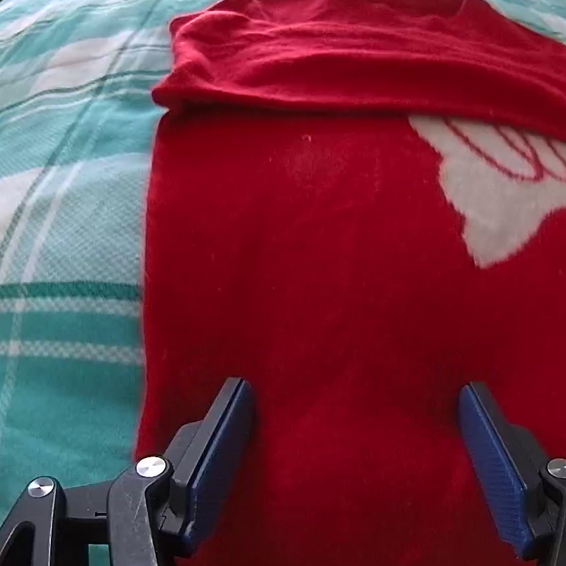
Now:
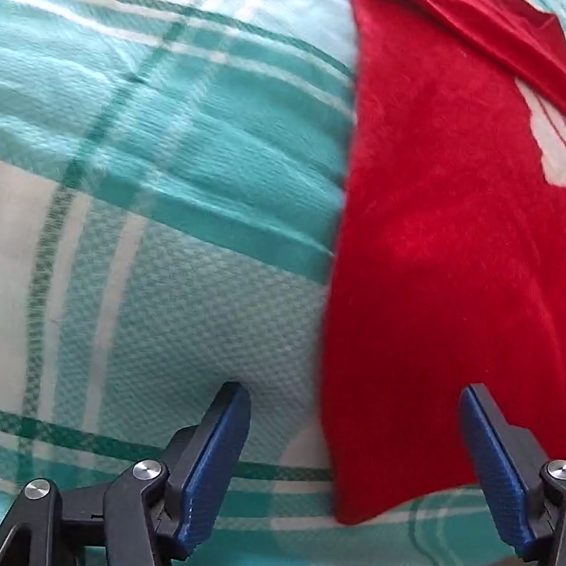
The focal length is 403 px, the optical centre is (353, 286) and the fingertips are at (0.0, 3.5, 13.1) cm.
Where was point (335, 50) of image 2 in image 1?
[117, 266]
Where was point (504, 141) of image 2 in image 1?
[386, 248]
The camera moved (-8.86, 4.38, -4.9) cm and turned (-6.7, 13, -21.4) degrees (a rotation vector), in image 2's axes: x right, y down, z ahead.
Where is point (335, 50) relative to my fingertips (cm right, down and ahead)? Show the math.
Match in image 1: (117, 266)
Lens distortion: too large to triangulate
Estimated depth ≈ 14.8 cm
Right of the camera ≈ -0.8 cm
Down from the camera ≈ -9.9 cm
Offset = (right, down, depth) − fingertips = (-0.8, -9.9, 14.8) − (0.0, 3.5, 13.1) = (-0.8, -13.4, 1.7) cm
Would closing now pinch that exact spot? no
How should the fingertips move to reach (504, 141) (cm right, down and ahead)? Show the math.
Match in image 1: (386, 248)
Lens distortion: too large to triangulate
Estimated depth ≈ 18.0 cm
Right of the camera ≈ 7.5 cm
Down from the camera ≈ -7.1 cm
Offset = (right, down, depth) − fingertips = (7.5, -7.1, 18.0) − (0.0, 3.5, 13.1) = (7.5, -10.6, 4.9) cm
Would closing now pinch that exact spot? no
